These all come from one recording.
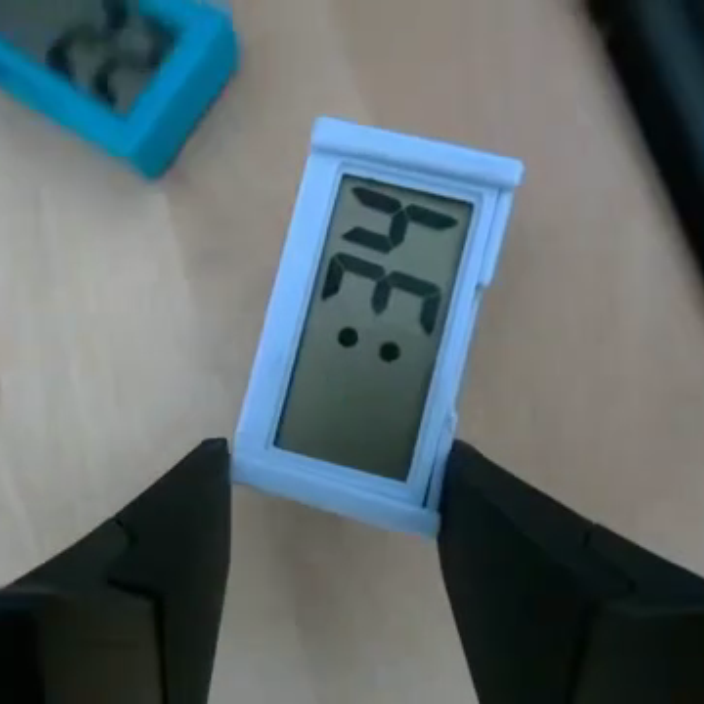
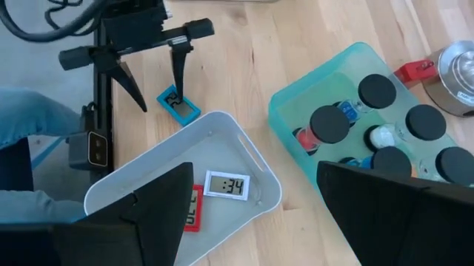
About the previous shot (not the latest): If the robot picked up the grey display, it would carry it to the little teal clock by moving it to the left in the frame.
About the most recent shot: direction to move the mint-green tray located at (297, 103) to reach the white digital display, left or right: left
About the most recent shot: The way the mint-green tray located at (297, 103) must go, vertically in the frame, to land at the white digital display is down.
